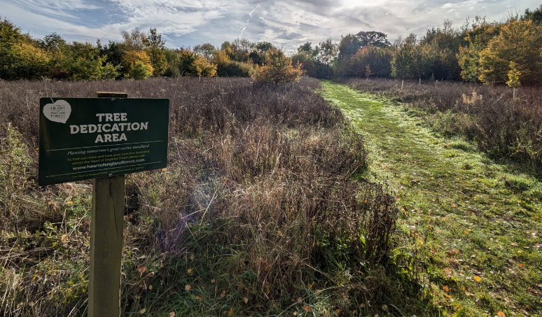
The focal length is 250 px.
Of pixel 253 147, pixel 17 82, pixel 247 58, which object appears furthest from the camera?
pixel 247 58

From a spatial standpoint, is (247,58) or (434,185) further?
(247,58)

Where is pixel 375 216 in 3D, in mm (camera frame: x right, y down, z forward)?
(1264, 693, 3006)

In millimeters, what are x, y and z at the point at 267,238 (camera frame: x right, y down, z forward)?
(-29, 893, 2861)

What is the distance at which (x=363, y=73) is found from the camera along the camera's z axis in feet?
146

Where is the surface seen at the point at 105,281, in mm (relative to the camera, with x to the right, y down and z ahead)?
(-1032, 767, 1629)

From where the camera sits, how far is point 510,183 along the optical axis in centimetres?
512

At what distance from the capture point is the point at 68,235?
8.64 feet

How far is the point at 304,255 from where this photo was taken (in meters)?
2.82

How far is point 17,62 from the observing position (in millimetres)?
18750

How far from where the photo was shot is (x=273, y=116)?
8.23 m

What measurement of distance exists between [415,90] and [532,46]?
8.88m

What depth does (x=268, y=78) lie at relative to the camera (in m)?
16.8

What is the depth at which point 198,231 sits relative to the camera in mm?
2963

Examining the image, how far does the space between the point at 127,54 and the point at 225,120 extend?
26.2 m

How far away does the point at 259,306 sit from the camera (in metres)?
2.43

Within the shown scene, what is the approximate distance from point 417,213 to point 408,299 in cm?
213

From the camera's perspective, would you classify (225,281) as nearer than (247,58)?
Yes

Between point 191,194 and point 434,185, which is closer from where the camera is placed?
point 191,194

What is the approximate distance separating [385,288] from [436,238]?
1663mm

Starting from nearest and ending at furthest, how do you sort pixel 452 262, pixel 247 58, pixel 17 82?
pixel 452 262 < pixel 17 82 < pixel 247 58

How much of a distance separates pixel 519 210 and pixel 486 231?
3.79ft

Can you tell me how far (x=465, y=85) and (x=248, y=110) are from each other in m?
23.4
